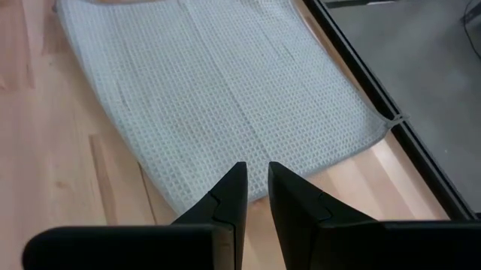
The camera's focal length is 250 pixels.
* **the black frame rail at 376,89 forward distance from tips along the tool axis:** 29.2 cm.
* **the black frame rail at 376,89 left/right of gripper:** Right.
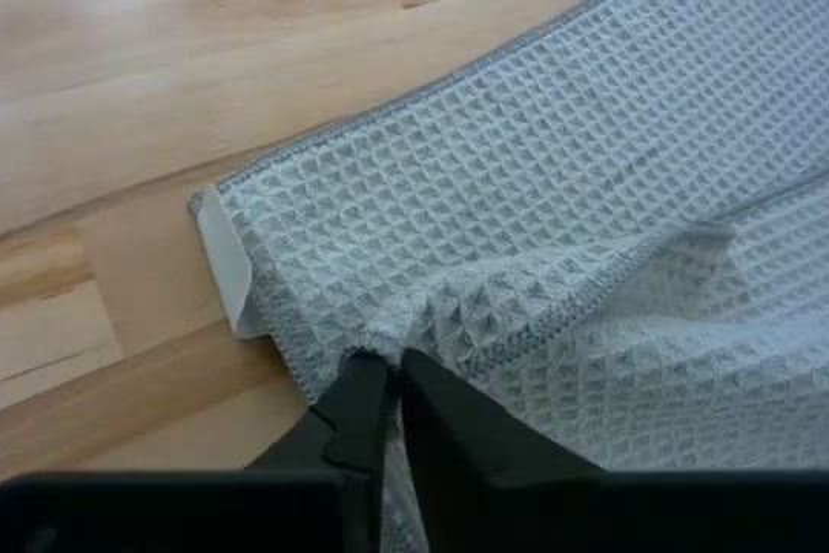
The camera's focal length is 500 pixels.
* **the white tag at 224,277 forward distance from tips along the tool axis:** 4.1 cm.
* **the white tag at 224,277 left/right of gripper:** Left.
